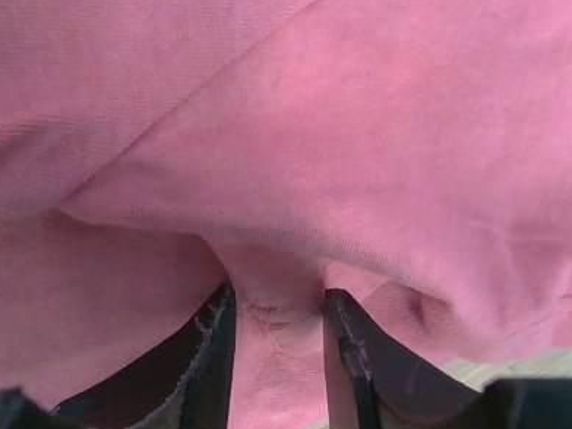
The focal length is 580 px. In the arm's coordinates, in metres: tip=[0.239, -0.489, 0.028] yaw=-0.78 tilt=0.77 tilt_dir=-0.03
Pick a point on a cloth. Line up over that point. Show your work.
Cloth: at (116, 95)
Spot straight below the gripper: (280, 300)
Gap right in the picture ≈ -0.039 m
Gap up in the picture ≈ 0.056 m
Picture right, in the arm's axes = (cos(yaw), sin(yaw)) = (cos(-0.78), sin(-0.78)) = (0.711, -0.703)
Picture up, in the arm's axes = (-sin(yaw), cos(yaw)) = (0.703, 0.711)
Move = gap right × picture right + gap up × picture up = -0.039 × (0.711, -0.703) + 0.056 × (0.703, 0.711) = (0.012, 0.067) m
Target = tip + move = (0.239, -0.489) + (0.012, 0.067) = (0.251, -0.422) m
Distance to move = √(0.012² + 0.067²) = 0.068 m
Already lined up (within 0.02 m)? 0.068 ≥ 0.02, so no
